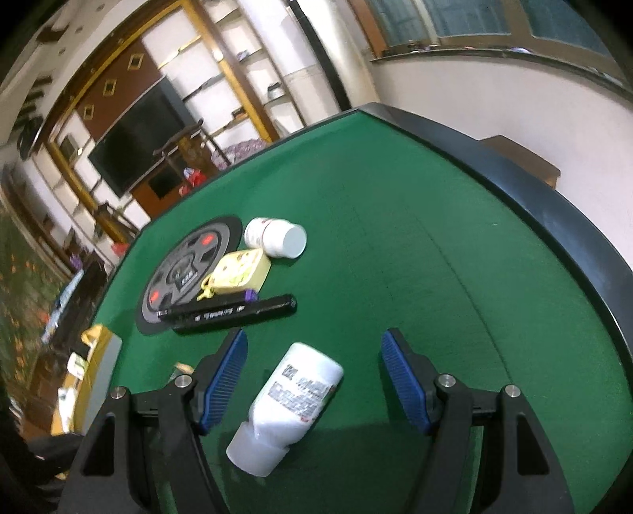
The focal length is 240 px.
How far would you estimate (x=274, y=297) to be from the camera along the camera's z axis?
193mm

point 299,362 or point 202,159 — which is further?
point 202,159

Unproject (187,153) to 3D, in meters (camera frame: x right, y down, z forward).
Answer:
(-0.826, -0.740, 1.298)

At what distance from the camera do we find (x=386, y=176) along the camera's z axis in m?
0.267

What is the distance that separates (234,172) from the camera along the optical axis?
0.589 meters

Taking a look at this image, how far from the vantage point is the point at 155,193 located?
2068 mm

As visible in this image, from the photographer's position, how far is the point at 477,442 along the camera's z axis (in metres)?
0.076

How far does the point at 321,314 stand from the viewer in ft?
0.576

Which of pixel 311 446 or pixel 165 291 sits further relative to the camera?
pixel 165 291

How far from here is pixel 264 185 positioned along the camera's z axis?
1.346ft

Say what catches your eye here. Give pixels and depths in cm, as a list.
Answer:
- white bottle [294, 399]: 10.7 cm
- green table [395, 237]: 19.6 cm
- yellow case [239, 273]: 22.2 cm

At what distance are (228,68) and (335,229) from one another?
2115mm

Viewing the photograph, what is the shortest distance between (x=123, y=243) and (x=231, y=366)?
3.112 m

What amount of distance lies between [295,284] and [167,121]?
226.9 cm

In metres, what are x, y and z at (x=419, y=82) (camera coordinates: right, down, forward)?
(0.630, -1.114, 1.044)

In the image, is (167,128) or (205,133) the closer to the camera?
(205,133)

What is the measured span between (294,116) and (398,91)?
94.3cm

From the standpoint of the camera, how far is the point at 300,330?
17.4cm
